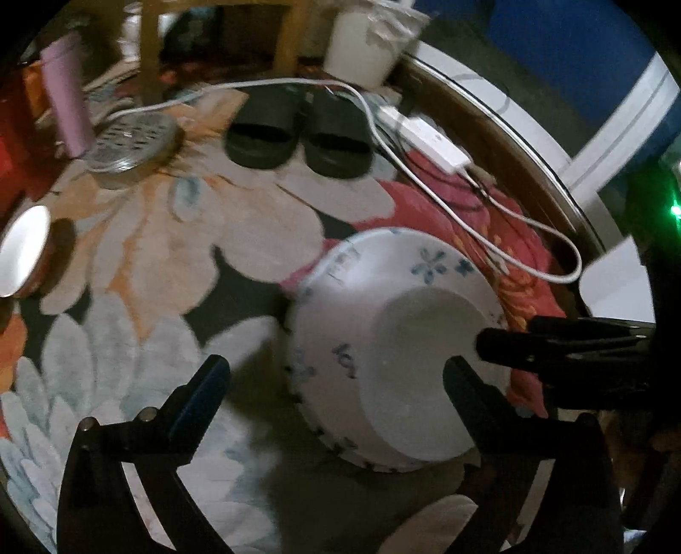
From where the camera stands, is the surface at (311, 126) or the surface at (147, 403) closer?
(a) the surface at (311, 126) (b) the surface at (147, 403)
(b) the surface at (147, 403)
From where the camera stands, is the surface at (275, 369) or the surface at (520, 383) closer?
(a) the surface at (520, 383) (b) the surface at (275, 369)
(b) the surface at (275, 369)
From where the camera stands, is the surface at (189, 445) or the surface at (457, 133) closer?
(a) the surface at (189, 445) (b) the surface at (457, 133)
(a) the surface at (189, 445)
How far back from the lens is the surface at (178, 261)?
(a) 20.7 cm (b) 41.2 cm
(a) 20.7 cm
